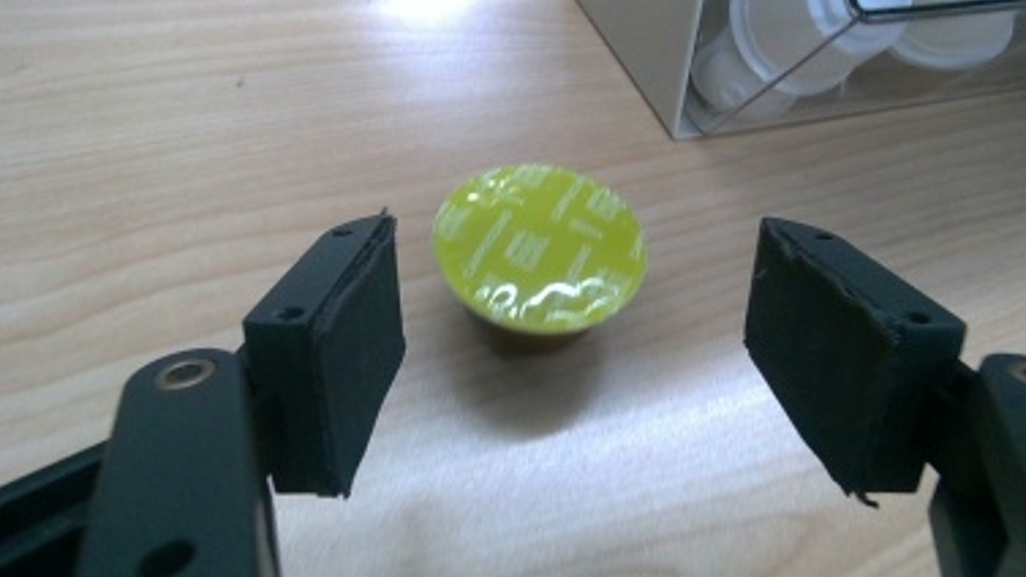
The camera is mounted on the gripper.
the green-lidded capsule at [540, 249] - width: 5 cm
